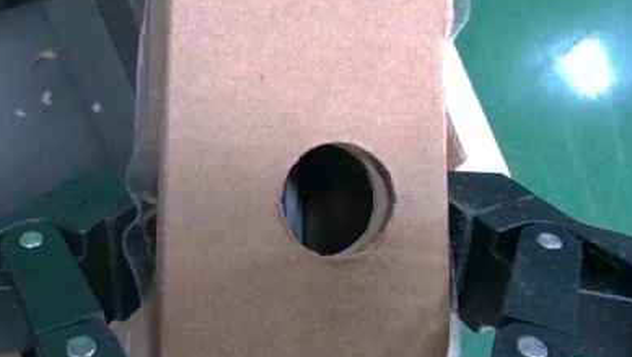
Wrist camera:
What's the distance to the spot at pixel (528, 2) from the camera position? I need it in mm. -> 683 millimetres
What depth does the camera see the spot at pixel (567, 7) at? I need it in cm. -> 70.1 centimetres
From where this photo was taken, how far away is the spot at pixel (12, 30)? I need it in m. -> 0.527 metres
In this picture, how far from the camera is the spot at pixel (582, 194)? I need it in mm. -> 720 millimetres
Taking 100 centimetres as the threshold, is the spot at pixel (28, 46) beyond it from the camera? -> Nope
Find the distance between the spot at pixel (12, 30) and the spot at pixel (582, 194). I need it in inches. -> 21.5 inches
